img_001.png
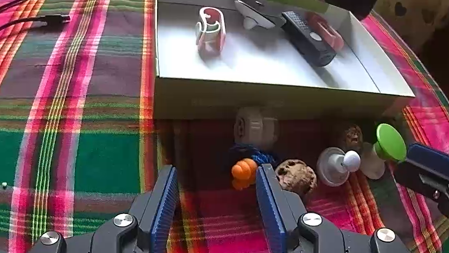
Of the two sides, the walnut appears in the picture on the right.
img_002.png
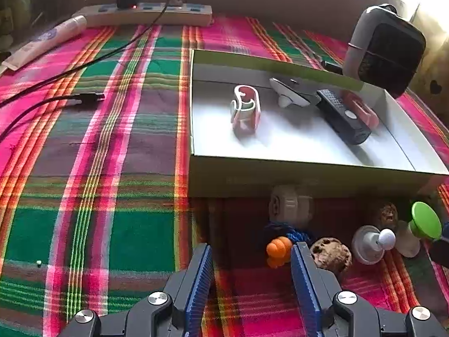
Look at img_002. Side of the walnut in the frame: right.
